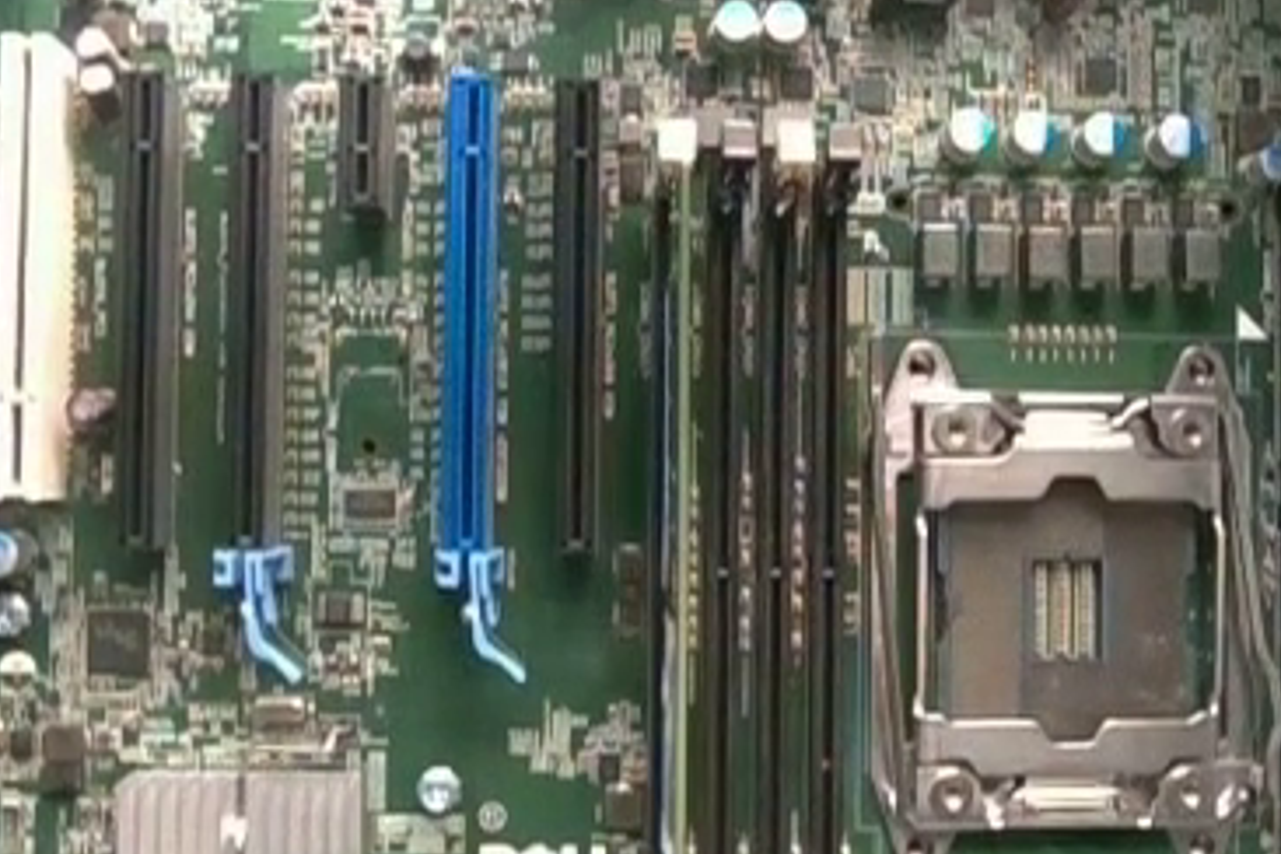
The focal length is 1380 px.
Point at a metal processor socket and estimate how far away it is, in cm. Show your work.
Location: (1069, 607)
Opposite edges: (1060, 392), (1065, 832)
Apparent size = sqrt((1065 - 1060)^2 + (832 - 392)^2) = 440 px
True size ≈ 8.5 cm
Distance from the camera = focal length * true size / apparent size = 1380 * 8.5 / 440 = 26.7 cm
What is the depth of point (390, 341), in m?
0.267
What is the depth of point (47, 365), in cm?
25.5
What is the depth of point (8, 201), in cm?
25.1
